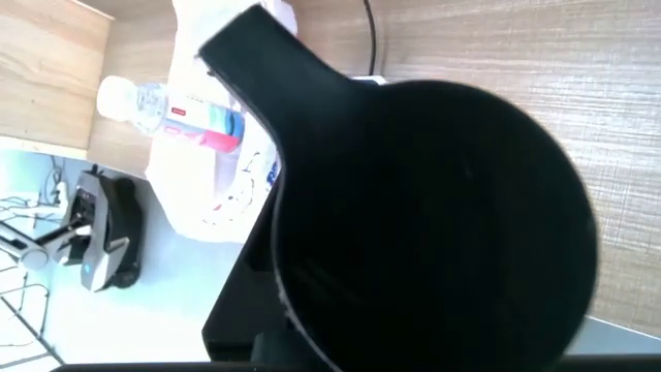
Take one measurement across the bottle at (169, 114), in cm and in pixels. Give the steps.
Real span ≈ 4.3 cm
Edges: (166, 132), (175, 92)
Span in the image = √((175 - 166)² + (132 - 92)²) = 41 px
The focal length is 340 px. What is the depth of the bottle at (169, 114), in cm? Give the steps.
Distance from the camera = focal length × real span / span in the image = 340 × 4.3 / 41 = 35.7 cm
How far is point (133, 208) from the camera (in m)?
1.751
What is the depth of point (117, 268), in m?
1.710
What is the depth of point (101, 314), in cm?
196.2
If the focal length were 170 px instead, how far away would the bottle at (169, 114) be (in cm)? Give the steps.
Distance from the camera = focal length × real span / span in the image = 170 × 4.3 / 41 = 17.8 cm
